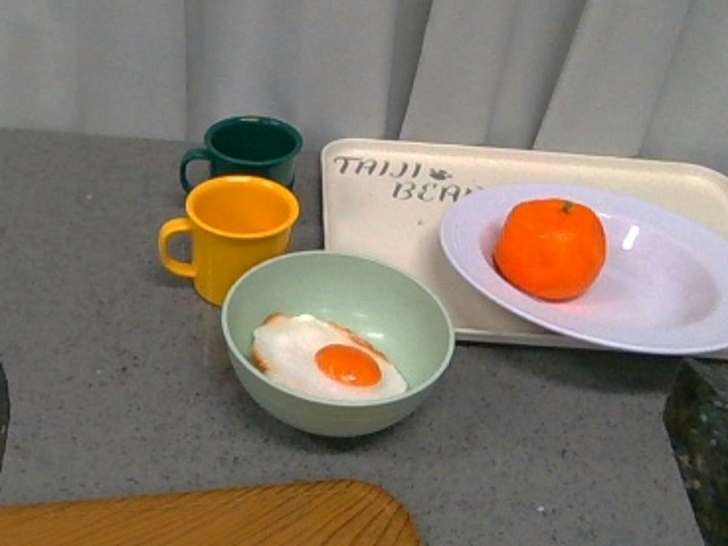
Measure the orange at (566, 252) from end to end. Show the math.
Physical span ≈ 7.0 cm
Edge pixels: (503, 230), (602, 266)
Apparent span = √((602 − 503)² + (266 − 230)²) = 105 px
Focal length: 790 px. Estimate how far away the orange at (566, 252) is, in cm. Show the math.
Depth = focal length × physical span / apparent span = 790 × 7.0 / 105 = 52.7 cm
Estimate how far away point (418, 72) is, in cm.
69.6
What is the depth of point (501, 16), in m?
0.67
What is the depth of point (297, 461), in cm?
43.6
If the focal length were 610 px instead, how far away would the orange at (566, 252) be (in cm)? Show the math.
Depth = focal length × physical span / apparent span = 610 × 7.0 / 105 = 40.7 cm
